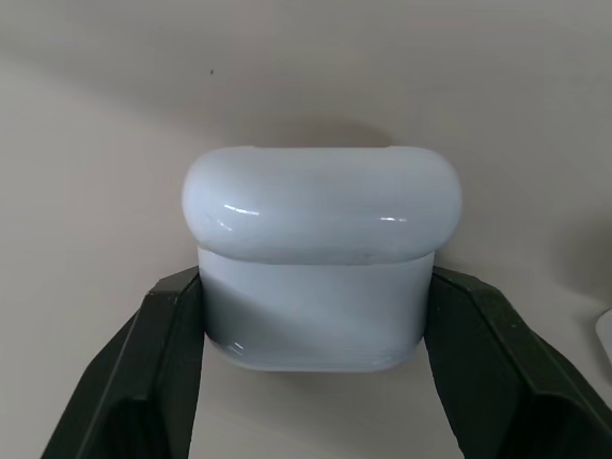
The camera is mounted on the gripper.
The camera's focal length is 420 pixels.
how wide is the small glossy white rounded case, more than 20 millimeters?
=> Yes
Find the distance between the small glossy white rounded case and the camera. Report lengths in mm.
=> It's roughly 79 millimeters from the lens.
